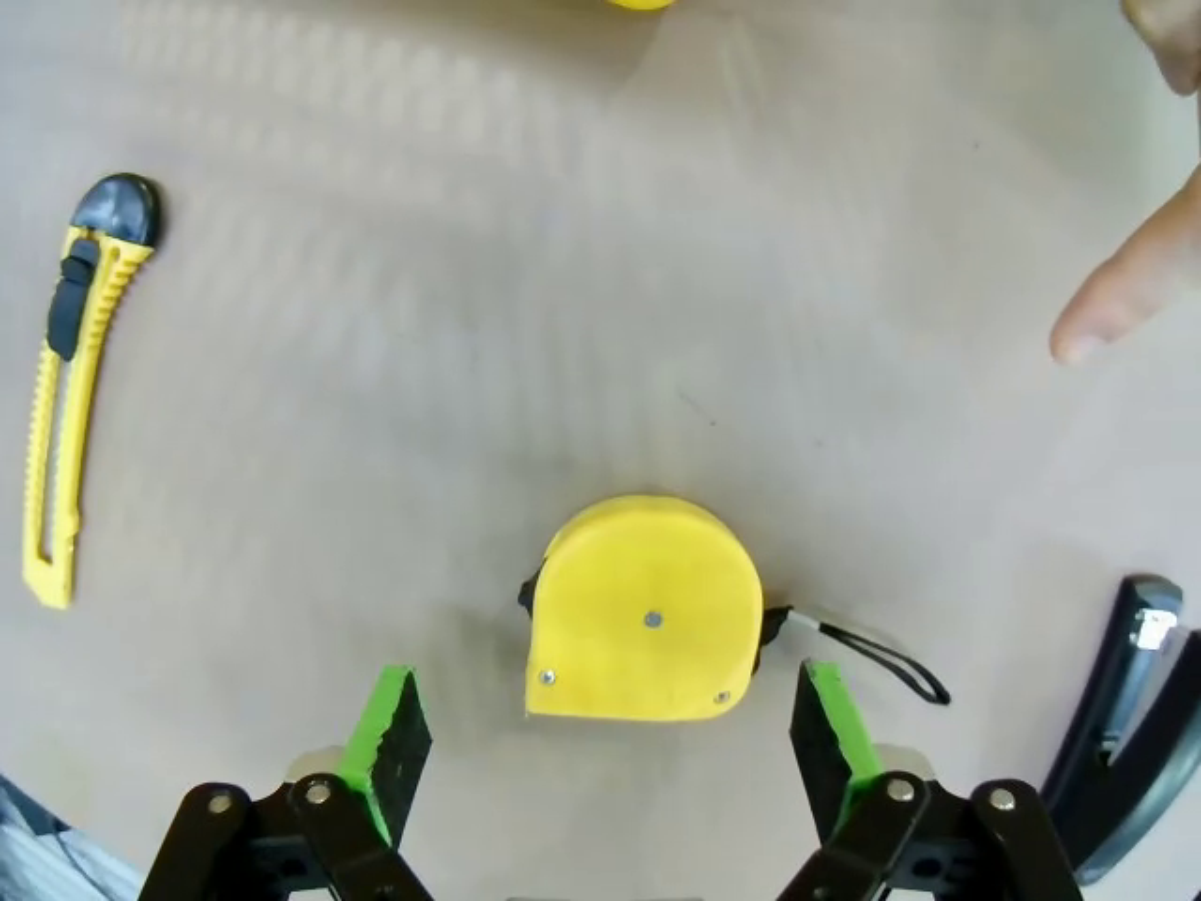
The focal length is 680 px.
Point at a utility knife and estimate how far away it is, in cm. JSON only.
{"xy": [76, 376], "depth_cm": 16.3}
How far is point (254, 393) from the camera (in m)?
0.17
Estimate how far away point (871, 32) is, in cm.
15.7
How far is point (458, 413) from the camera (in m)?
0.18
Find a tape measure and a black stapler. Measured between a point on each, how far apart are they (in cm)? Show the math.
Tape measure: pixel (642, 609), depth: about 16.4 cm
Black stapler: pixel (1126, 721), depth: about 18.0 cm
Gap across the image: about 18.8 cm
Depth gap = 18.0 - 16.4 = 1.6 cm
Straight-line distance = sqrt(gap across the image^2 + depth gap^2) = sqrt(18.8^2 + 1.6^2) = 18.9 cm
